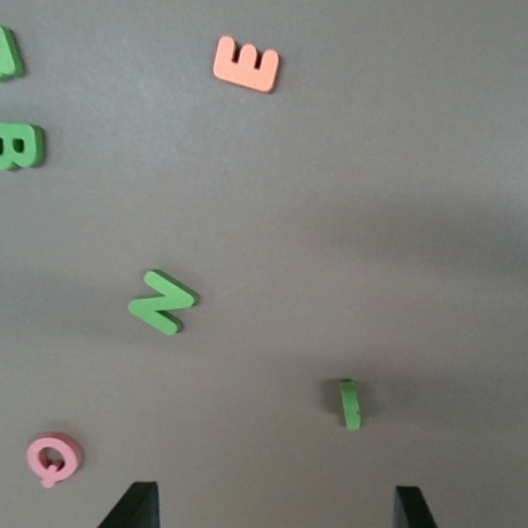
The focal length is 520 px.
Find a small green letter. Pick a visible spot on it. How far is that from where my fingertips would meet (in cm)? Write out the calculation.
Where the fingertips would meet: pixel (275, 519), depth ≈ 16.4 cm
Small green letter: pixel (11, 146), depth ≈ 28.0 cm
Forward = object depth - fingertip depth = 28.0 - 16.4 = 11.6 cm
Right of the fingertips ≈ -15.1 cm
Down from the fingertips ≈ -15.8 cm
Distance = sqrt(forward^2 + right^2 + down^2) = sqrt(11.6^2 + (-15.1)^2 + (-15.8)^2) = 24.7 cm
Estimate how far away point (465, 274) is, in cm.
30.2
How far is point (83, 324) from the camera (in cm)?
31.7
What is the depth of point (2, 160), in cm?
28.3
